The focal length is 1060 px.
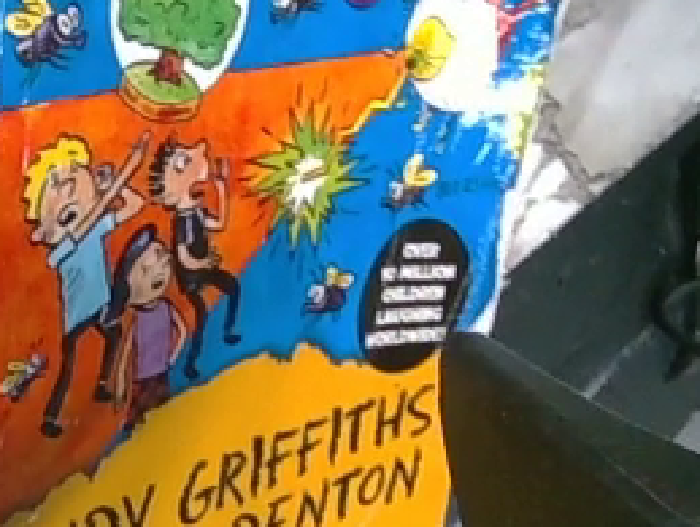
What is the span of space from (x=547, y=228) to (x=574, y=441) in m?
0.200

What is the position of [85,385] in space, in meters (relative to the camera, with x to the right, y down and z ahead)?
(-0.039, 0.018, 0.151)

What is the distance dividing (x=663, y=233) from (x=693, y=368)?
6.9 cm

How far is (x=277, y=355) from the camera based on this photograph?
18.7cm

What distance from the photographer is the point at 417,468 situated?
231 mm

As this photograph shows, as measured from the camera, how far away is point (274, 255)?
0.179m

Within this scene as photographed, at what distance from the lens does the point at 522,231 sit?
291mm

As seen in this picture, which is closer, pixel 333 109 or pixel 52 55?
pixel 52 55

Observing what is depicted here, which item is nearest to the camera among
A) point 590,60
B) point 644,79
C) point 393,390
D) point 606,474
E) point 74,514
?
point 606,474

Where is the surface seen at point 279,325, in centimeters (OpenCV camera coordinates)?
(-1.3, 1.1, 18.6)

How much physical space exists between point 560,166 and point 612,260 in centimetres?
5.1

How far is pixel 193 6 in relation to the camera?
15.0cm

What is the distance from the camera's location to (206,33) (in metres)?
0.153

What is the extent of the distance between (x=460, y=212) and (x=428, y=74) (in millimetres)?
32

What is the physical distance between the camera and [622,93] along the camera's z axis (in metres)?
0.313

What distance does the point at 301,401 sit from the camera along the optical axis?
196 millimetres

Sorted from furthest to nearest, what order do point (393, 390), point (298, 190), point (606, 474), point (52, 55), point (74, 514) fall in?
point (393, 390) > point (298, 190) > point (74, 514) > point (52, 55) > point (606, 474)

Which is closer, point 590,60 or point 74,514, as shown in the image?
point 74,514

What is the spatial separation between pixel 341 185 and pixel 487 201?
0.045 metres

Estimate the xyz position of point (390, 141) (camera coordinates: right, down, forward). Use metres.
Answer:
(0.007, -0.022, 0.196)

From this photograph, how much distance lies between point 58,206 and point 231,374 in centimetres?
5.1

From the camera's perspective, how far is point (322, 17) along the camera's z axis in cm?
17.2
